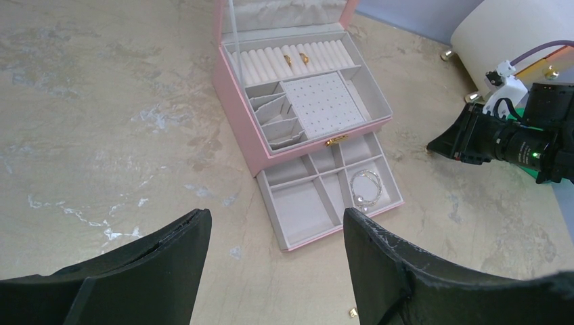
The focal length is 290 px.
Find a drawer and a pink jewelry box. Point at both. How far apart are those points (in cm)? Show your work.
Drawer: pixel (305, 184), depth ≈ 44.5 cm
Pink jewelry box: pixel (304, 128), depth ≈ 39.6 cm
Gap across the image ≈ 8.0 cm
Depth gap = 44.5 - 39.6 = 4.9 cm
Distance = sqrt(gap across the image^2 + depth gap^2) = sqrt(8.0^2 + 4.9^2) = 9.4 cm
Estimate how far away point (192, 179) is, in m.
0.392
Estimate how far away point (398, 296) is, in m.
0.075
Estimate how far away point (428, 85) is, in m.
0.660
